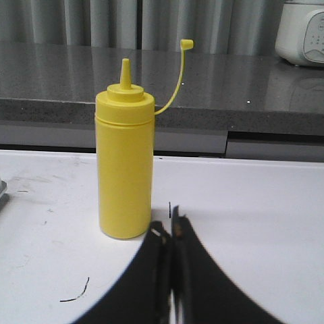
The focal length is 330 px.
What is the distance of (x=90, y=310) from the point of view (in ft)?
0.217

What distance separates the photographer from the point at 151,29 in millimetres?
1093

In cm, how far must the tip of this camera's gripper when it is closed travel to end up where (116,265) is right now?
26.3

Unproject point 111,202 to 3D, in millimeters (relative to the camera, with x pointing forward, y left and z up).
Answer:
(375, 57, -46)

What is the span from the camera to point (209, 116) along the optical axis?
56.7cm

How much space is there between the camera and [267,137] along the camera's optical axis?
0.611 meters

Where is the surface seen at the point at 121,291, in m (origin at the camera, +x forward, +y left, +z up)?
(0.073, 0.009, -0.028)

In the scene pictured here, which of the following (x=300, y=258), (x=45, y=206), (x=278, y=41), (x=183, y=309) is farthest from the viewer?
(x=278, y=41)

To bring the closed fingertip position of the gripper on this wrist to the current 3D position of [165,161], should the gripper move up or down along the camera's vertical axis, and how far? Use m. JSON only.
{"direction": "up", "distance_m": 0.031}

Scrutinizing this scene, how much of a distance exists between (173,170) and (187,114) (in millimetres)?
100

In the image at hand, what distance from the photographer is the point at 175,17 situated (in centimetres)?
108.9

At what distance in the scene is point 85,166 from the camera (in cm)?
55.7

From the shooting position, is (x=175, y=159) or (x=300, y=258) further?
(x=175, y=159)

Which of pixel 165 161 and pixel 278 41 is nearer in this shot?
pixel 165 161

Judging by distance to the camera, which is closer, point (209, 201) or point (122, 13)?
point (209, 201)

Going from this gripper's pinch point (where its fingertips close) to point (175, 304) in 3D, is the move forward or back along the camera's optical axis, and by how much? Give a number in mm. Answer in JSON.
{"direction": "back", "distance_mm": 19}

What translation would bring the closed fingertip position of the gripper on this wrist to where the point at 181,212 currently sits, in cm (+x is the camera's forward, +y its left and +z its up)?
(33.7, -2.3, -3.9)

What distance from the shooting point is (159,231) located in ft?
0.349

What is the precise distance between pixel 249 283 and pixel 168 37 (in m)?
0.955

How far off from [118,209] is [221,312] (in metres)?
0.319

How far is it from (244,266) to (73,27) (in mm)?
991

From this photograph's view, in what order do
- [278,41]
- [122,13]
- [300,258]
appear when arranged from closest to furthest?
[300,258]
[278,41]
[122,13]

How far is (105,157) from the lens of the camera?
1.147ft

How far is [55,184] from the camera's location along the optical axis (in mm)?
501

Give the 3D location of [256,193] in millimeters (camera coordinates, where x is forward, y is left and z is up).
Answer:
(508, -144, -48)

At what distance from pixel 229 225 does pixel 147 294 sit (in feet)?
1.244

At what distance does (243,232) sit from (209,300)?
37.1 cm
